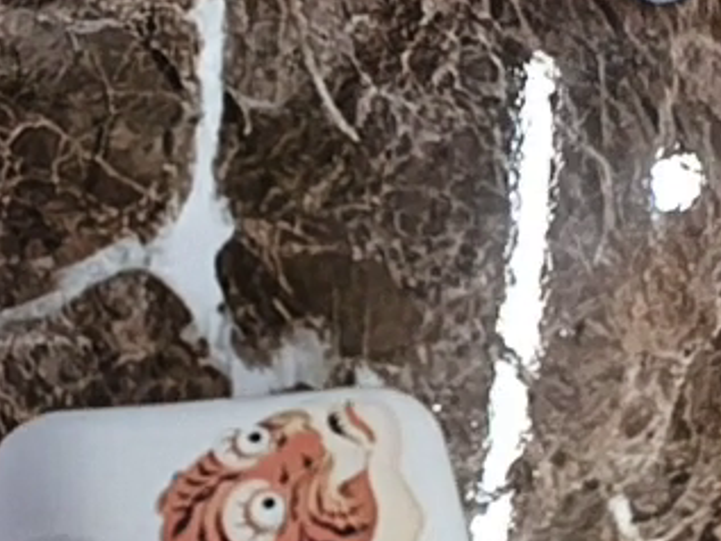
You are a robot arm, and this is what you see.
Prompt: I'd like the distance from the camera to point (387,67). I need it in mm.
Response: 137 mm

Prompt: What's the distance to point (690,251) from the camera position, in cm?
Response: 14.2 cm

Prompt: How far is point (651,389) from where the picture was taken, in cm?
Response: 14.0 cm

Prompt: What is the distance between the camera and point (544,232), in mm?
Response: 139 mm

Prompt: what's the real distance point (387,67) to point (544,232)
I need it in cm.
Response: 4.1 cm

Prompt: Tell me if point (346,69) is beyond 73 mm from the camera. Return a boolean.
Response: True

